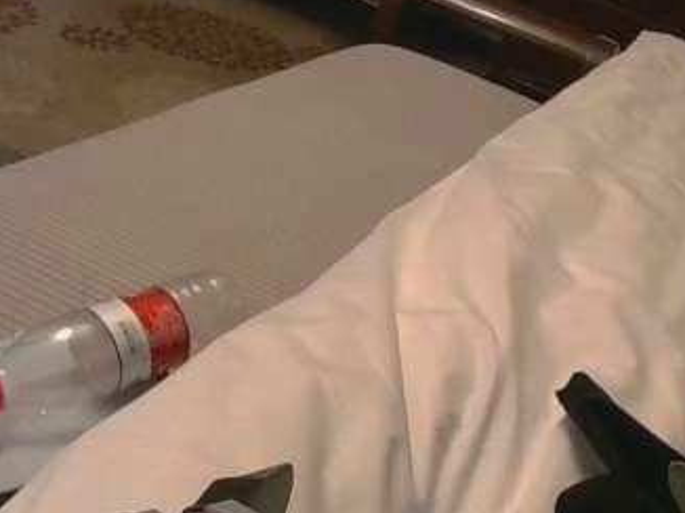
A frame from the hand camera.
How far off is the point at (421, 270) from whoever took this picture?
About 54.2 centimeters.
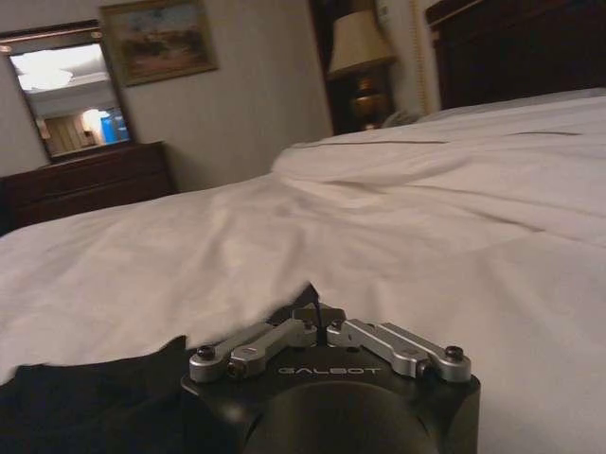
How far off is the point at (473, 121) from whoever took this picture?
About 62.5 centimeters.
